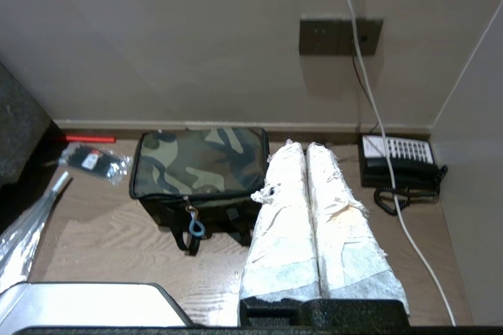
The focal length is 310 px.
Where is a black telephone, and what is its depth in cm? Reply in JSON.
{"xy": [419, 174], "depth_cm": 85.4}
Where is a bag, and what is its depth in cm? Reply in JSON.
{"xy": [199, 167], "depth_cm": 72.6}
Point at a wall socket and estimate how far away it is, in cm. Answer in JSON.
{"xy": [326, 33], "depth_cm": 67.9}
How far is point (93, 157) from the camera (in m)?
0.968
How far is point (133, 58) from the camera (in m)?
0.754
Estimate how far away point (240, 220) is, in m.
0.769
